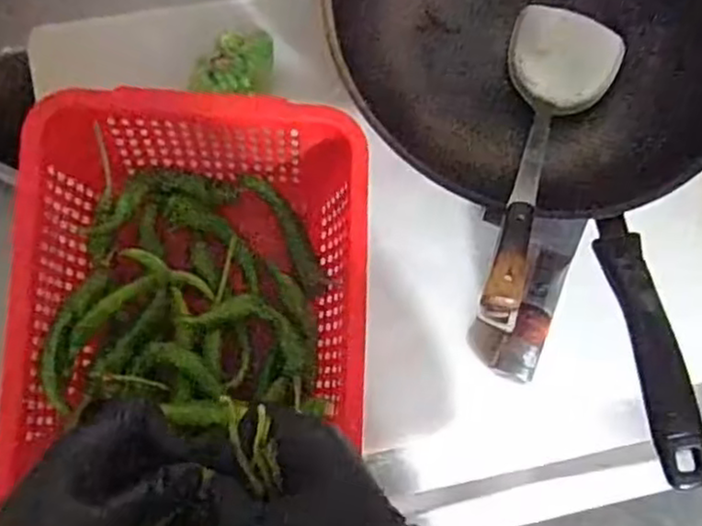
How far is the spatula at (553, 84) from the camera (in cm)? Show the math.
Edges: (598, 22), (479, 316)
Actual size ≈ 23.3 cm
Size in pixels = sqrt((598 - 479)^2 + (316 - 22)^2) = 317 px
Focal length ≈ 700 px
Depth = focal length * actual size / size in pixels = 700 * 23.3 / 317 = 51.5 cm
